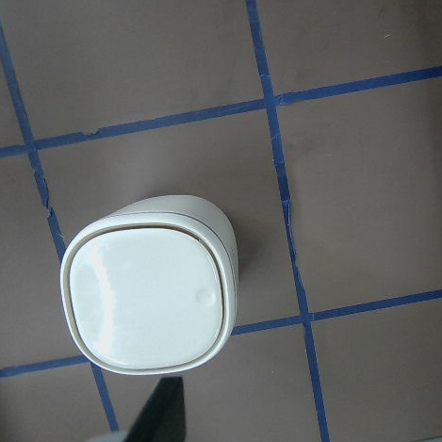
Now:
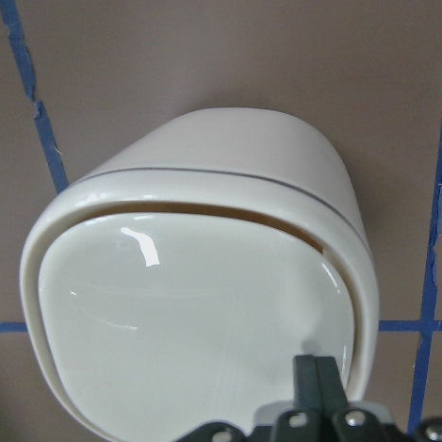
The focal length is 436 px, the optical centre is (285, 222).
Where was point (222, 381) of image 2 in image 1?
[163, 315]
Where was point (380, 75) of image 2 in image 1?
[241, 170]
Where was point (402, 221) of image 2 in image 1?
[273, 250]
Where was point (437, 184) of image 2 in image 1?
[286, 224]
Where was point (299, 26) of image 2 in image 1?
[193, 151]
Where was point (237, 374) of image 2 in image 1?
[169, 310]
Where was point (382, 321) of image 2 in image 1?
[278, 319]
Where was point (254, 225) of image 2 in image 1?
[167, 231]
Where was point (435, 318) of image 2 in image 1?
[309, 311]
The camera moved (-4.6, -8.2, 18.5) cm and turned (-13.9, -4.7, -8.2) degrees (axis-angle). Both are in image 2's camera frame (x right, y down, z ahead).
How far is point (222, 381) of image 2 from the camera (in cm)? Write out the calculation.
In image 1: (163, 315)
Lens distortion: small
With the camera's turn undone = (163, 315) rotated by (13.9, 4.7, 8.2) degrees = (198, 192)
Disparity in y = 192 - 381 = -189 px
Pixels from centre = 192 - 222 = -30 px
Depth = (focal length · move down - pixels from centre · move ahead) / disparity = (436 · (-8.2) - (-30) · 18.5) / (-189) = (-3575.2 - (-555)) / (-189) = -3020.2 / (-189) = 16.0 cm
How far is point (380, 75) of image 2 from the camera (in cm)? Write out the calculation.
In image 1: (241, 170)
Lens distortion: small
With the camera's turn undone = (241, 170) rotated by (13.9, 4.7, 8.2) degrees = (292, 54)
Disparity in x = 292 - 380 = -88 px
Pixels from centre = 292 - 285 = 7 px
Depth = (focal length · move right - pixels from centre · move ahead) / disparity = (436 · (-4.6) - 7 · 18.5) / (-88) = (-2005.6 - 129.5) / (-88) = -2135.1 / (-88) = 24.3 cm
